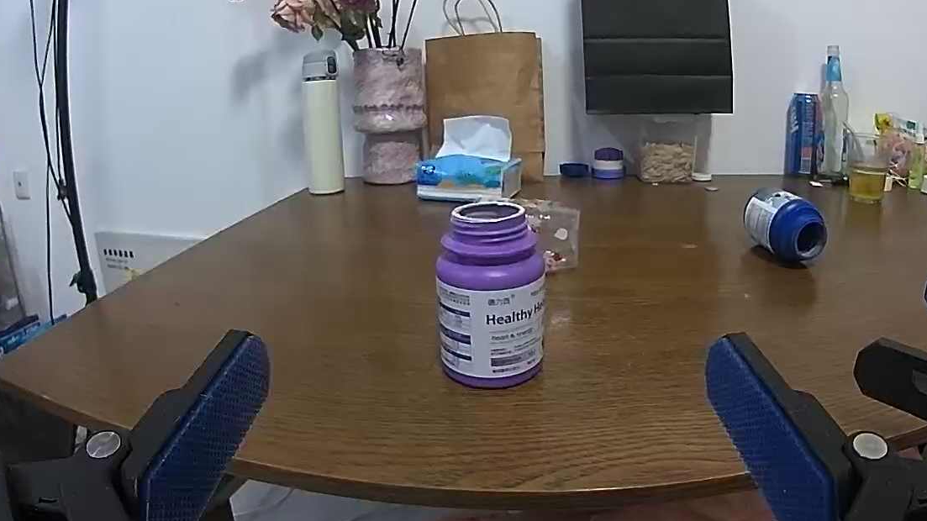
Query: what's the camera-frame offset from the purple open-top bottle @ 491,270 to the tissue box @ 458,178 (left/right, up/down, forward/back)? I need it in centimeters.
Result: 4.3 to the left; 5.3 up; 46.9 forward
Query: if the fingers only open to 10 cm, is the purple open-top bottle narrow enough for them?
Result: Yes.
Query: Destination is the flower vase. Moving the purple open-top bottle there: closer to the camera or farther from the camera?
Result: farther
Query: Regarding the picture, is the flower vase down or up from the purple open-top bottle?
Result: up
